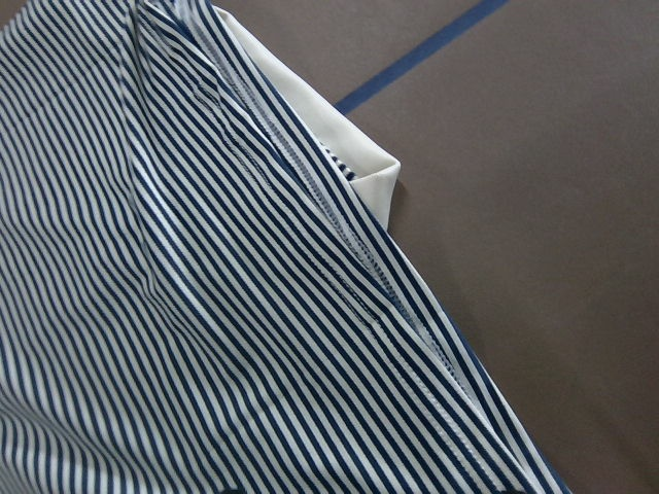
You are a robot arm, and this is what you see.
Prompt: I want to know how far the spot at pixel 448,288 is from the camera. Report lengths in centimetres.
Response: 24.0cm

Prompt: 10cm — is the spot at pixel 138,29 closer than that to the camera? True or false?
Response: false

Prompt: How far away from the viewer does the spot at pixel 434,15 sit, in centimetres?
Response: 27.3cm

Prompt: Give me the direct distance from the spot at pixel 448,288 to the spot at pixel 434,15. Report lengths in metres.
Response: 0.157m

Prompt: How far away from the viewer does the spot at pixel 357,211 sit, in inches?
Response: 9.5in

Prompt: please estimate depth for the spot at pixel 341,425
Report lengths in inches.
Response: 9.2in

